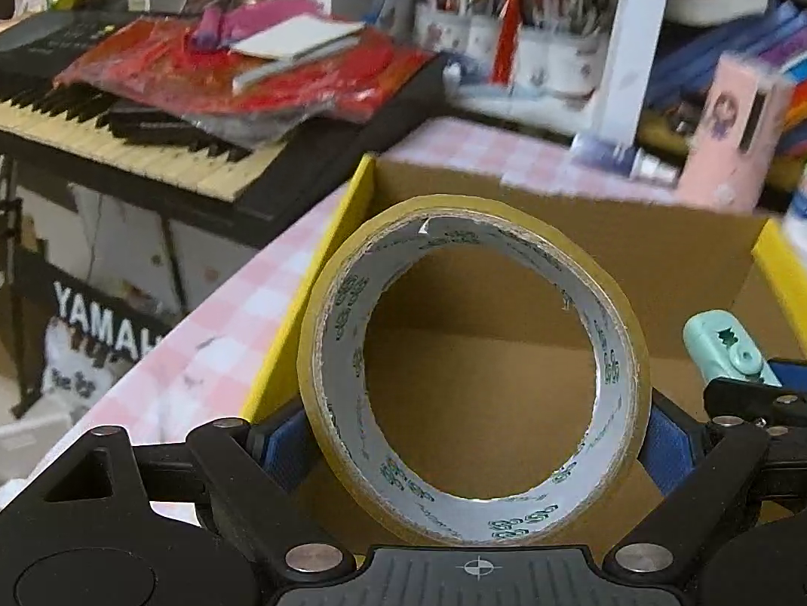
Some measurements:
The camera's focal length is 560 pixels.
Q: How wide do my fingers need to spread to hold the tape @ (427, 224)?
A: about 8 cm
Q: How do the tape @ (427, 224) and the keyboard @ (238, 201) compare, which is closer to the camera?
A: the tape
Q: What's the length of the vector from the tape @ (427, 224) to the keyboard @ (238, 201)?
A: about 37 cm
